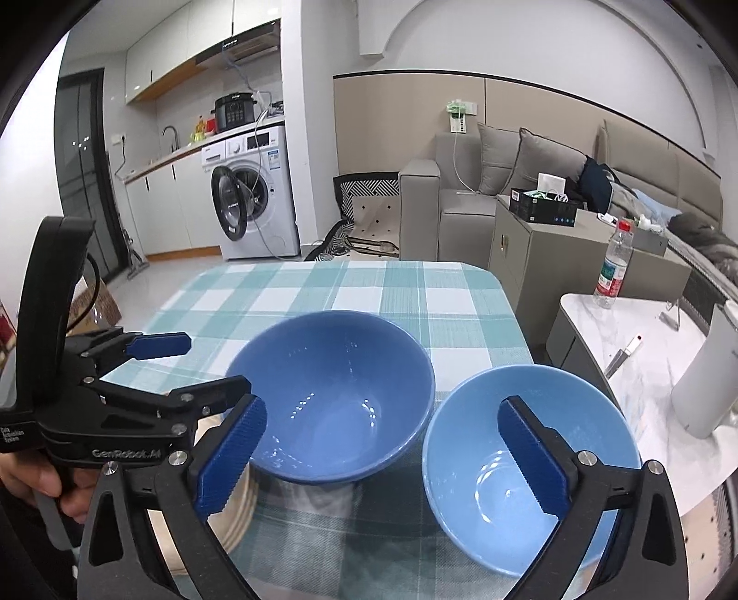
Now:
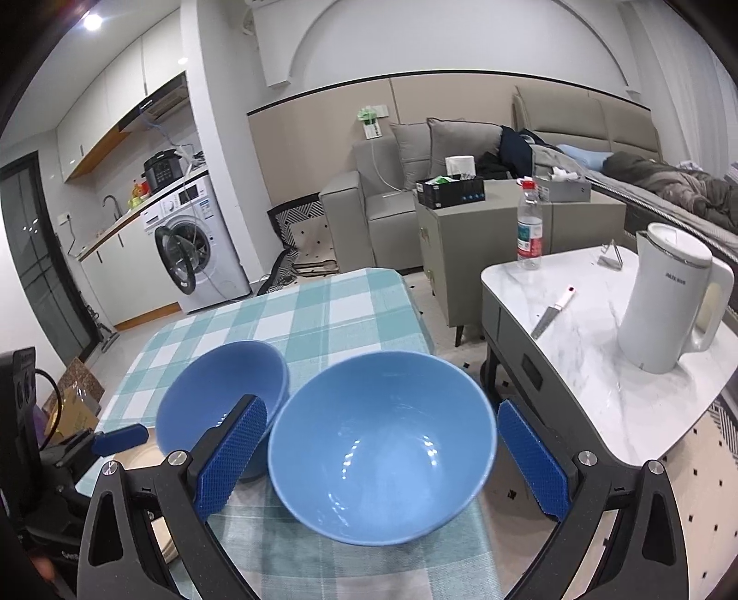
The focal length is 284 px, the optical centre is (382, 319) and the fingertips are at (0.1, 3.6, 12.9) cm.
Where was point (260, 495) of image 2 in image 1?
[344, 504]
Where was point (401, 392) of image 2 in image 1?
[546, 414]
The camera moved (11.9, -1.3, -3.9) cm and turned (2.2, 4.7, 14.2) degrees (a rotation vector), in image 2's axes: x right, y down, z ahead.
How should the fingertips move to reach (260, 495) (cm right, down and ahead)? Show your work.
Match in image 1: (344, 504)
Lens distortion: too large to triangulate
Depth by eye ≈ 23.5 cm
Right of the camera ≈ -12.8 cm
Down from the camera ≈ 18.5 cm
Offset = (right, down, depth) - fingertips = (-12.8, 18.5, 23.5) - (0.1, 3.6, 12.9) = (-12.9, 14.9, 10.6) cm
Would the fingertips close on that exact spot? no
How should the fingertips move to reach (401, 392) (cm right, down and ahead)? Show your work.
Match in image 1: (546, 414)
Lens distortion: too large to triangulate
Depth by eye ≈ 25.6 cm
Right of the camera = (x - centre x) · depth / focal length = (401 - 382) · 25.6 / 284 = 1.7 cm
Down from the camera = (y - centre y) · depth / focal length = (392 - 319) · 25.6 / 284 = 6.6 cm
Offset = (right, down, depth) - fingertips = (1.7, 6.6, 25.6) - (0.1, 3.6, 12.9) = (1.6, 3.0, 12.7) cm
Would the fingertips close on that exact spot? no
